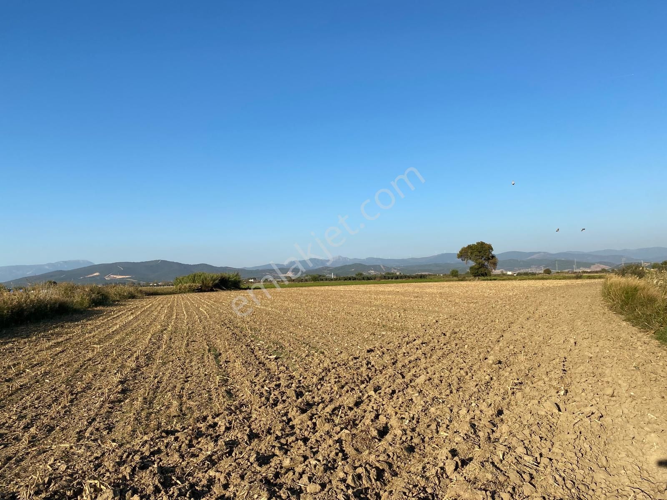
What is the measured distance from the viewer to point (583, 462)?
426 centimetres

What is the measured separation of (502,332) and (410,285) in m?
46.4

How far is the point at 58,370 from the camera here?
28.0ft

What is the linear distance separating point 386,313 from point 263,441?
15.0 m

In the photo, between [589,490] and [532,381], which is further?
[532,381]

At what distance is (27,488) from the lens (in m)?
3.73

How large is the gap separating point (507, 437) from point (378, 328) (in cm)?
918

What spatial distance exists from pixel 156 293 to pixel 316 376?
56.1 m

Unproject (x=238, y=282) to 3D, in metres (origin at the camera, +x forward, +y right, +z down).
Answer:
(69.06, -17.66, 6.02)

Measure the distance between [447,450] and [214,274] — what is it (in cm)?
6456

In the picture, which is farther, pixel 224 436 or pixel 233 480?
pixel 224 436

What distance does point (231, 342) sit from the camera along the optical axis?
1177cm

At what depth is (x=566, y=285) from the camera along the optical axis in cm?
4784

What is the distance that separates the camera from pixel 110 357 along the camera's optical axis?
983 cm

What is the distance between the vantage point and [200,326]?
15812mm

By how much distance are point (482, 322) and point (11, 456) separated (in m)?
14.3

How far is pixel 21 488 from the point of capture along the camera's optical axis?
12.2ft

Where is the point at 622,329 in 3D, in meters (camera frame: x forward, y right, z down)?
(12.22, 9.53, 2.63)

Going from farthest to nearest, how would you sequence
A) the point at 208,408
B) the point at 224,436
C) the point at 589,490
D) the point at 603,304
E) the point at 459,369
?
1. the point at 603,304
2. the point at 459,369
3. the point at 208,408
4. the point at 224,436
5. the point at 589,490

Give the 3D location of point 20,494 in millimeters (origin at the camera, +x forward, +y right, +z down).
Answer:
(3611, -3047, 2385)

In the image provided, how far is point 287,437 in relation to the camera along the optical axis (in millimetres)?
4918

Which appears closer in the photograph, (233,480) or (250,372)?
(233,480)

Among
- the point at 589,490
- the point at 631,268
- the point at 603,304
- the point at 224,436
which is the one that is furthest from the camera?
the point at 631,268
